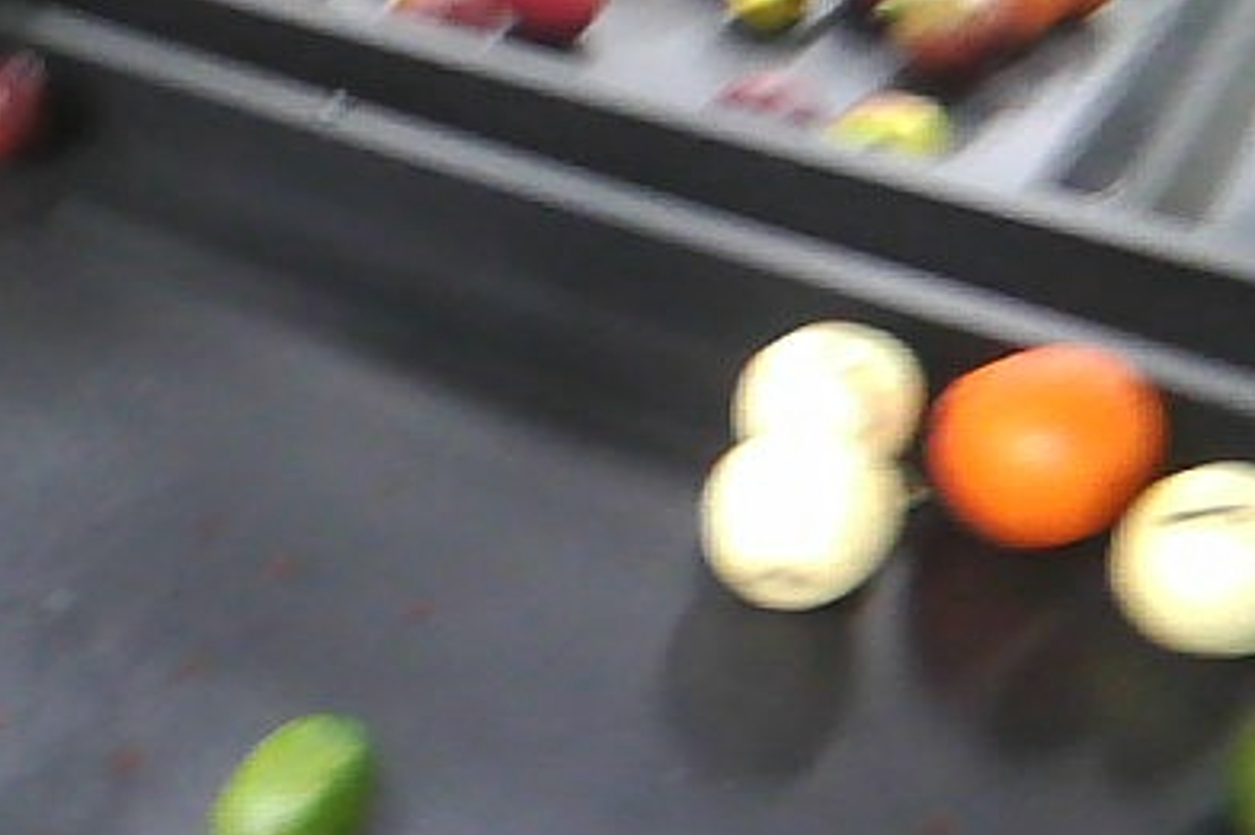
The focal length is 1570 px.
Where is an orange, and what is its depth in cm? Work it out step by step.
Pixel: (1045, 439)
Edges: (1017, 353), (1079, 538)
Apparent size = √((1079 - 1017)² + (538 - 353)²) = 195 px
Real size ≈ 9.1 cm
Distance = focal length · real size / apparent size = 1570 · 9.1 / 195 = 73.3 cm
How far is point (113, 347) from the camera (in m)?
0.896
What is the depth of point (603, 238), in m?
0.889
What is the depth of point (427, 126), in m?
1.046
